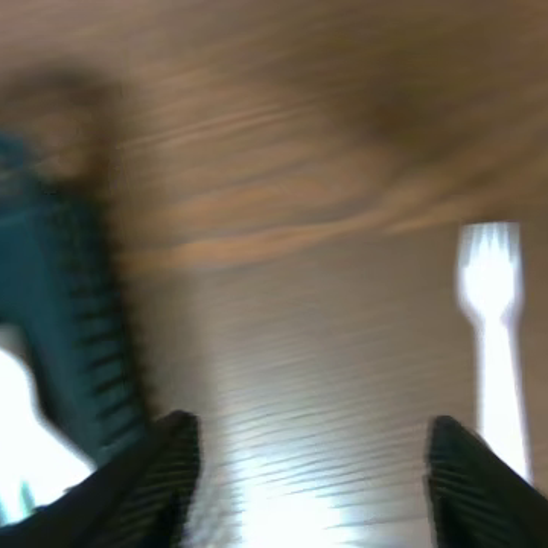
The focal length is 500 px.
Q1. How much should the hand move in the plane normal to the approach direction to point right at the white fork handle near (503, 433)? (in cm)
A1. Move 10.8 cm to the right and 12.7 cm down.

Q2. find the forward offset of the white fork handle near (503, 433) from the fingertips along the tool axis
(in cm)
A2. 14.4 cm along the approach axis.

